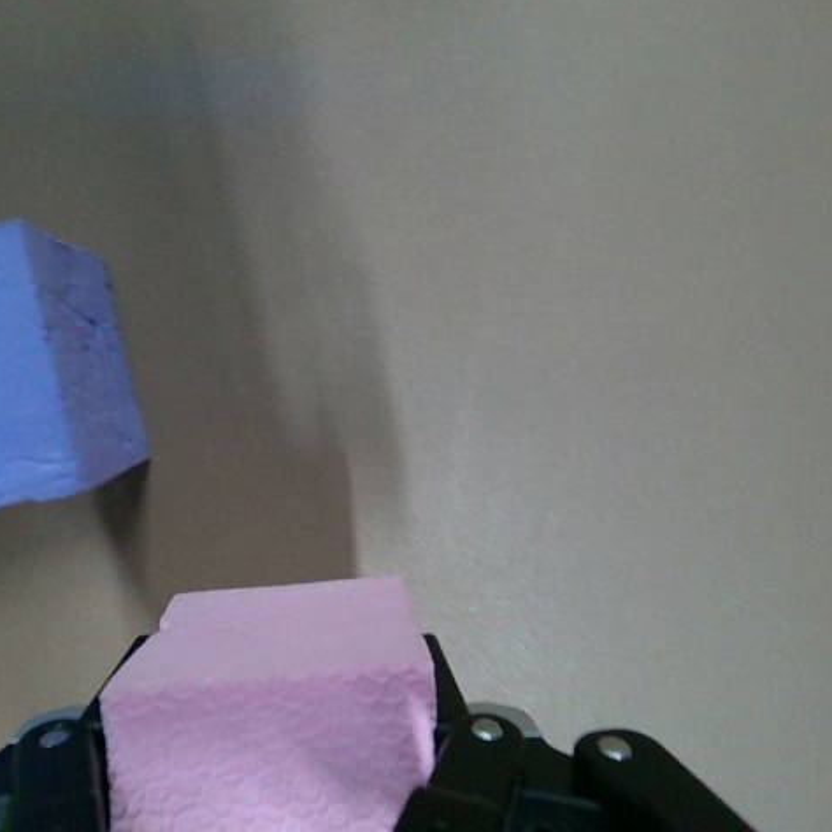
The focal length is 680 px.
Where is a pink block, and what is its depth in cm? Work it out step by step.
Pixel: (276, 710)
Edges: (102, 704), (434, 704)
Apparent size = 434 - 102 = 332 px
Actual size ≈ 5.8 cm
Distance = focal length * actual size / apparent size = 680 * 5.8 / 332 = 11.9 cm
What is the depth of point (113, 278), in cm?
20.6
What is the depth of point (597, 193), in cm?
20.8
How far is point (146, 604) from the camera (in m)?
0.216
